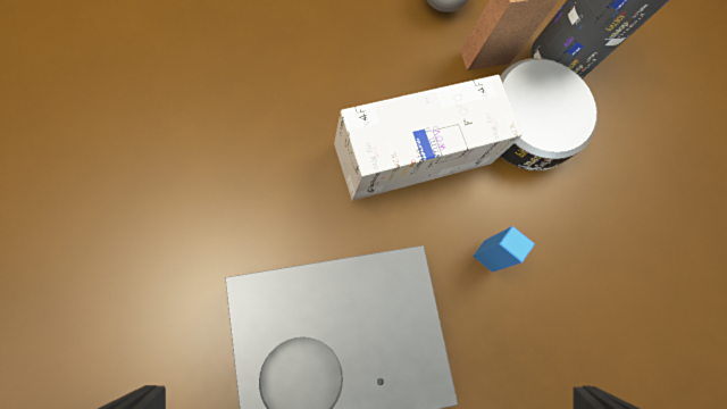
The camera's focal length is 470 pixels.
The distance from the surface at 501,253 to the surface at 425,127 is 99 millimeters.
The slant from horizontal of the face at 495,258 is 90 deg.
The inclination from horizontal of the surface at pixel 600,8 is 90 deg.
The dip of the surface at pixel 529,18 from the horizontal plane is 90 deg.
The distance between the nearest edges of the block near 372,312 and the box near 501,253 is 48 millimeters.
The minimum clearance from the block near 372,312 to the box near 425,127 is 48 millimeters.
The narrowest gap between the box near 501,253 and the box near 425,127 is 57 millimeters.
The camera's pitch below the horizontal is 73 deg.
